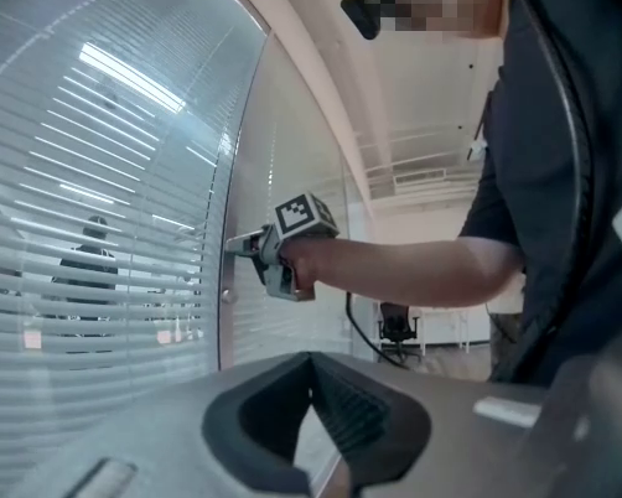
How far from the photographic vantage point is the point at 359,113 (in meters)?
2.12

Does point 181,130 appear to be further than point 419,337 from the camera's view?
No

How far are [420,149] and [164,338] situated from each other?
3502 mm

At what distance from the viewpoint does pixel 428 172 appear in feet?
9.53

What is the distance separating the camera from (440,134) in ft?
7.36

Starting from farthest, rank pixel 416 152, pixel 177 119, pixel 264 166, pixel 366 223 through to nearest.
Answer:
pixel 416 152
pixel 366 223
pixel 264 166
pixel 177 119

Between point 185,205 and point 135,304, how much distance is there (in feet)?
0.62

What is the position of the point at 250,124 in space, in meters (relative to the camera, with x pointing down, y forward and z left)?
(-0.357, 0.467, 0.165)

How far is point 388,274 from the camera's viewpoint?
22.2 centimetres

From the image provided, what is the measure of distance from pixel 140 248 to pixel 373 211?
3461 millimetres

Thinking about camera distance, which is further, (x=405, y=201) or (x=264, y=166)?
(x=405, y=201)

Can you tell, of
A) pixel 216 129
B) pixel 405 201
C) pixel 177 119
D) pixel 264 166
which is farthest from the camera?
pixel 405 201

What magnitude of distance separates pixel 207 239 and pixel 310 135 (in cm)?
84.3

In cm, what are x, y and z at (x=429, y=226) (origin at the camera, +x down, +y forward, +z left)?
(-42.4, 305.6, -209.9)

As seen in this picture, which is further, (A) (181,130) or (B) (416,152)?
(B) (416,152)

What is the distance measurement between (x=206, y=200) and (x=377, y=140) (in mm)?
2916

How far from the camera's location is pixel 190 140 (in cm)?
30.6

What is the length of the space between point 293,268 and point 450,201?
148.83 inches

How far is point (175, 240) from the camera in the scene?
0.892 ft

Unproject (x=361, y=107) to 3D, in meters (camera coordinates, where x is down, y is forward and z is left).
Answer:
(-1.779, 2.031, -0.643)

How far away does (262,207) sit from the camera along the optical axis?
0.47 metres

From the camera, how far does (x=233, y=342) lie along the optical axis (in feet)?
1.06

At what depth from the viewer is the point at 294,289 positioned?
0.875 ft
